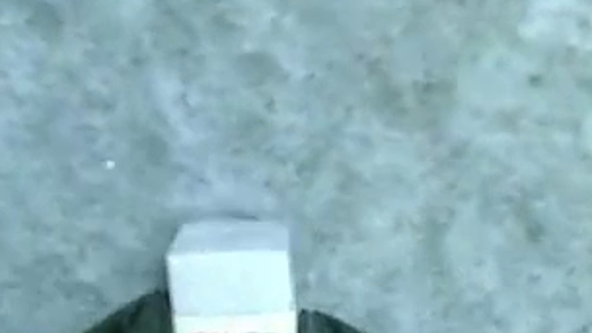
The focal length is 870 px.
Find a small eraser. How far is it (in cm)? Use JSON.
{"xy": [228, 267], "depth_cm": 10.8}
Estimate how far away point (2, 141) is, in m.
0.119
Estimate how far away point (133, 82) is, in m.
0.118
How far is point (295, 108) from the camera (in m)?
0.121
